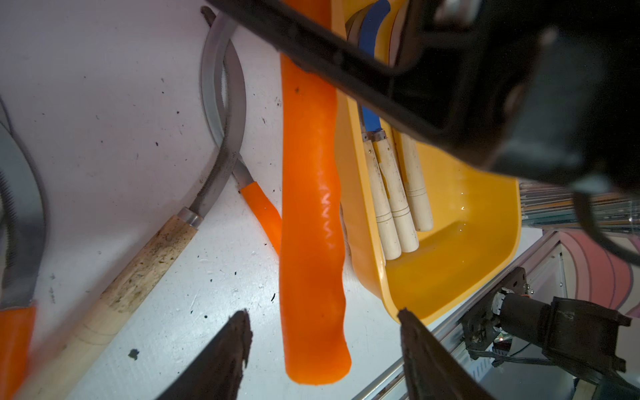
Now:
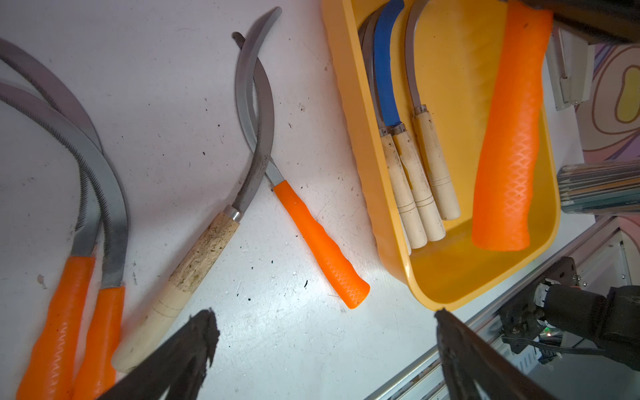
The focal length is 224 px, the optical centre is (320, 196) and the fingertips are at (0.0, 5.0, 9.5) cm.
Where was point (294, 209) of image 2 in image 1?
[264, 214]
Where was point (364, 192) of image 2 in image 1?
[342, 200]
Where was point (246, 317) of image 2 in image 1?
[200, 337]
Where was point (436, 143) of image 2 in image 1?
[414, 153]
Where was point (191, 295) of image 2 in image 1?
[129, 315]
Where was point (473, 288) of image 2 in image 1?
[445, 302]
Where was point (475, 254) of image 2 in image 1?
[444, 267]
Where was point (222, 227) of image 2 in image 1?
[175, 233]
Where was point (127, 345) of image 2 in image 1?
[34, 384]
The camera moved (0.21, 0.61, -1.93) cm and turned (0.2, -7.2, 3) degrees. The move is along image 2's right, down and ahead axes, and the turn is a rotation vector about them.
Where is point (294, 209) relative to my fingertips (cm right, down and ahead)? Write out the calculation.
Match in image 1: (264, 214)
Lens distortion: small
With the camera's turn undone = (264, 214) rotated by (-0.2, 7.2, -3) degrees = (294, 216)
Disparity in y = 216 - 209 = 7 px, too small to triangulate
Depth: about 22.5 cm
Right of the camera = (x - centre x) * depth / focal length = (294 - 320) * 22.5 / 224 = -2.6 cm
Down from the camera = (y - centre y) * depth / focal length = (209 - 196) * 22.5 / 224 = 1.3 cm
Offset = (right, down, depth) - fingertips = (-2.6, 1.3, 22.5) - (0.0, 5.0, 9.5) = (-2.6, -3.7, 13.0) cm
Is that point where the fingertips would close? no
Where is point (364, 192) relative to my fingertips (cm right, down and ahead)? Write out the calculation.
Match in image 1: (342, 200)
Lens distortion: small
With the camera's turn undone = (342, 200) rotated by (-0.2, 7.2, -3) degrees = (371, 199)
Disparity in x = 371 - 364 = 7 px, too small to triangulate
Depth: about 24.6 cm
Right of the camera = (x - centre x) * depth / focal length = (364 - 320) * 24.6 / 224 = 4.8 cm
Down from the camera = (y - centre y) * depth / focal length = (192 - 196) * 24.6 / 224 = -0.4 cm
Offset = (right, down, depth) - fingertips = (4.8, -0.4, 24.6) - (0.0, 5.0, 9.5) = (4.8, -5.4, 15.1) cm
Is that point where the fingertips would close? no
